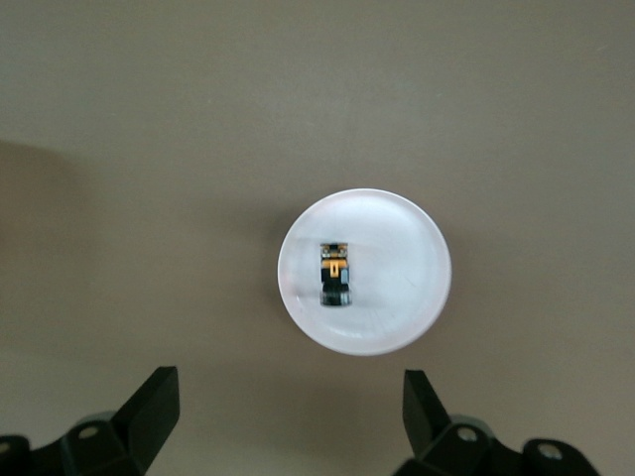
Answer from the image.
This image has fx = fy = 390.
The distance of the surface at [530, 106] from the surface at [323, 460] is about 47 cm.
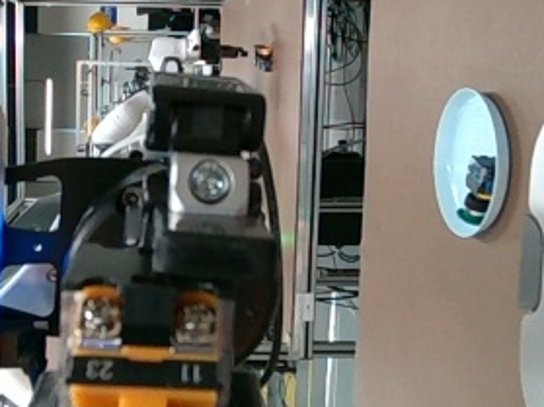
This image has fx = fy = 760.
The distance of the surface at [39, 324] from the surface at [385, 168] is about 115 cm.
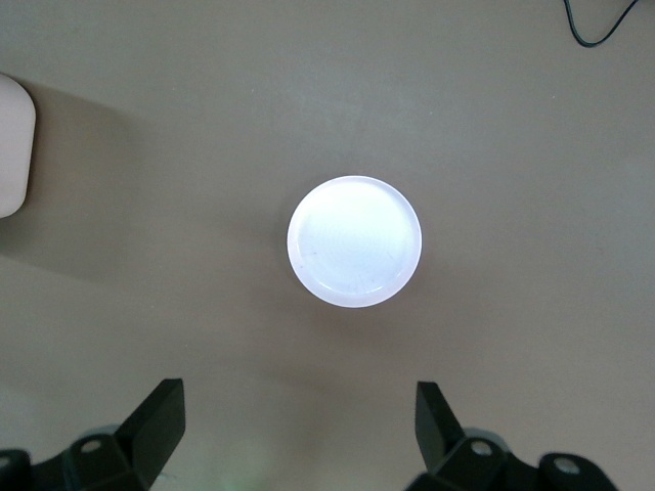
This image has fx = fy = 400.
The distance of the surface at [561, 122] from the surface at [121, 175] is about 61 cm.
